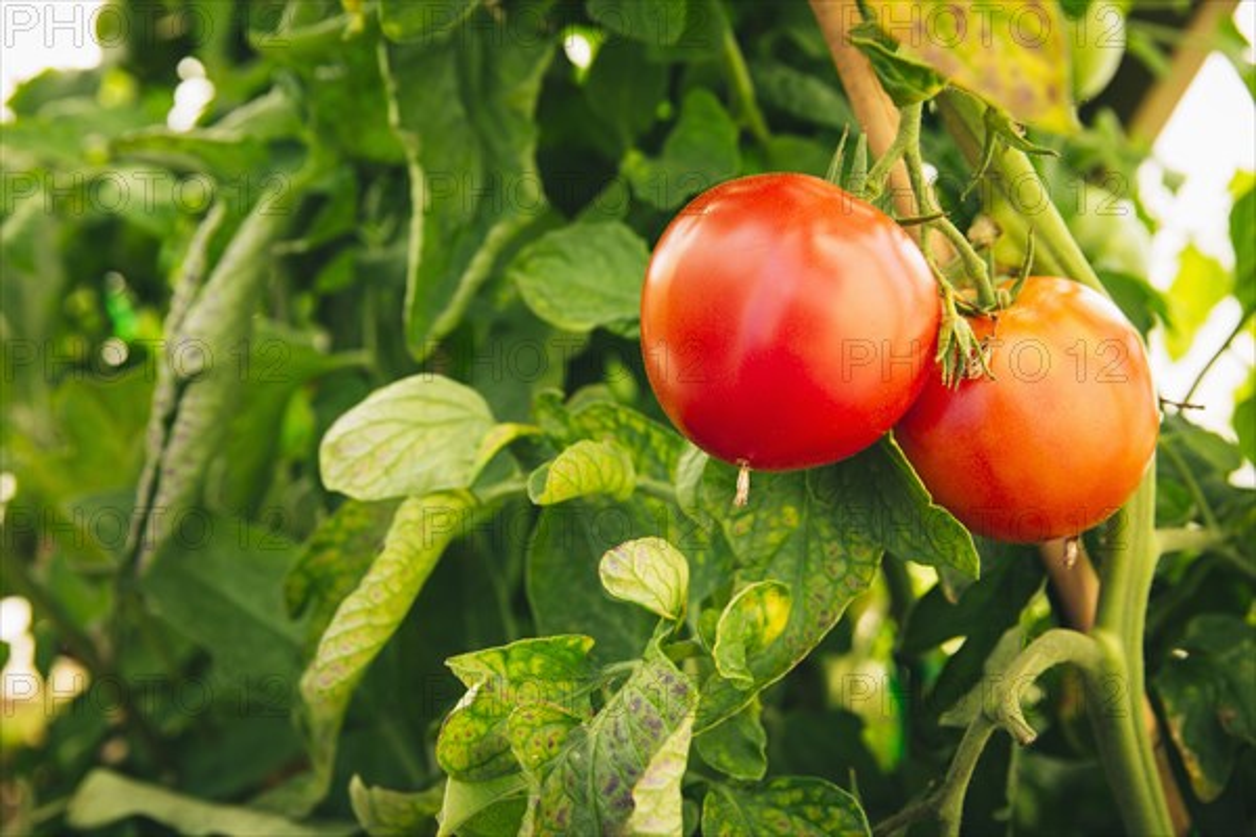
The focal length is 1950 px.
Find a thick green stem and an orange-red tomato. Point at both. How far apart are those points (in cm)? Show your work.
Thick green stem: at (1120, 555), depth ≈ 52.0 cm
Orange-red tomato: at (786, 321), depth ≈ 44.1 cm
Difference across the image ≈ 11.2 cm
Depth difference = 52.0 − 44.1 = 7.9 cm
Total distance = √(difference across the image² + depth difference²) = √(11.2² + 7.9²) = 13.7 cm
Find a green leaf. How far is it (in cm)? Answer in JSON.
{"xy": [199, 369], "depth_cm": 63.8}
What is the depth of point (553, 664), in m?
0.476
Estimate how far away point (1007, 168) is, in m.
0.485
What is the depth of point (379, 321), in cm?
73.5
